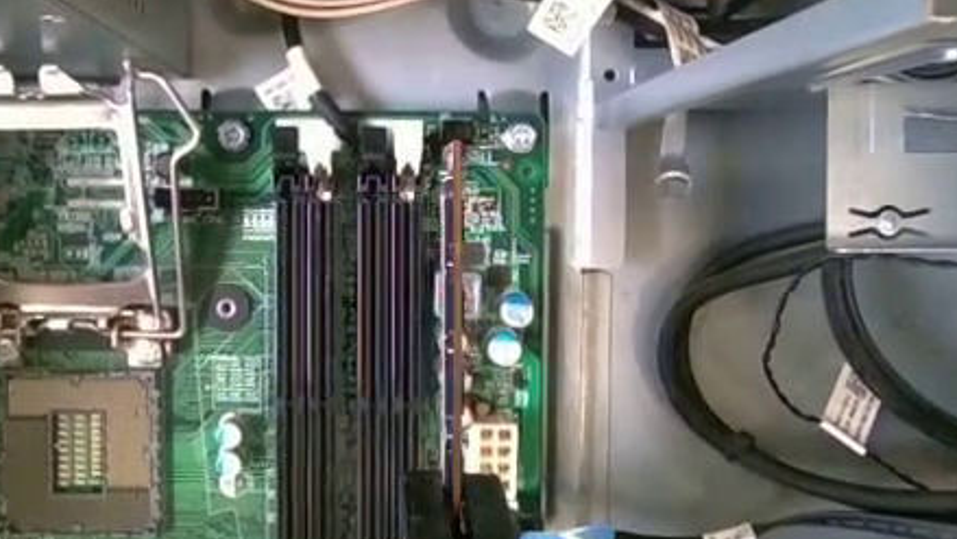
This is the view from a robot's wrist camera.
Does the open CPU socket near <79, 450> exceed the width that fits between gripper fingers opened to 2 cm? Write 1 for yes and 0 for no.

1

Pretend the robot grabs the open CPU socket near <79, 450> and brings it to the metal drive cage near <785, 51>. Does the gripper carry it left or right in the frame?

right

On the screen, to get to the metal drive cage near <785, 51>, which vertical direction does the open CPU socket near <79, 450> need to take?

up

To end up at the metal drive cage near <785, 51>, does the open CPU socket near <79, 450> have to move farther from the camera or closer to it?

closer

